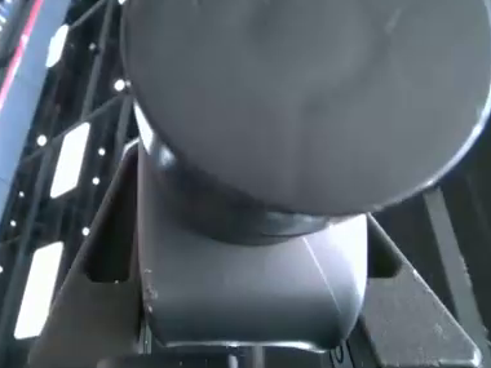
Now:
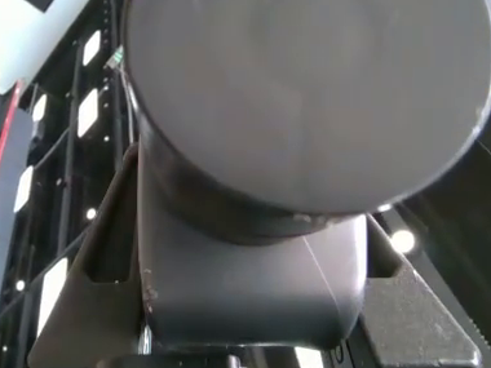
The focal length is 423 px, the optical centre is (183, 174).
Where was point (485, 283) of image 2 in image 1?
[487, 230]
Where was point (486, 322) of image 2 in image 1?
[475, 264]
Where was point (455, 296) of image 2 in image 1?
[454, 235]
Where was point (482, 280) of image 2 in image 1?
[486, 227]
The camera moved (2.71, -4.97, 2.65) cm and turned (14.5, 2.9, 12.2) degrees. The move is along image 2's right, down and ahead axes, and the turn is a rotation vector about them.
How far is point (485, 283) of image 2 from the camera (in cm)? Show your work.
In image 1: (487, 230)
Lens distortion: small
With the camera's turn undone = (487, 230) rotated by (-14.5, -2.9, -12.2) degrees = (485, 274)
Shift in y = 274 − 283 = -9 px, too small to triangulate
Depth ≈ 227.6 cm
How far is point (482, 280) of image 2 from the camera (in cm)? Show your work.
In image 1: (486, 227)
Lens distortion: small
With the camera's turn undone = (486, 227) rotated by (-14.5, -2.9, -12.2) degrees = (483, 271)
Shift in y = 271 − 280 = -9 px, too small to triangulate
Depth ≈ 229.1 cm
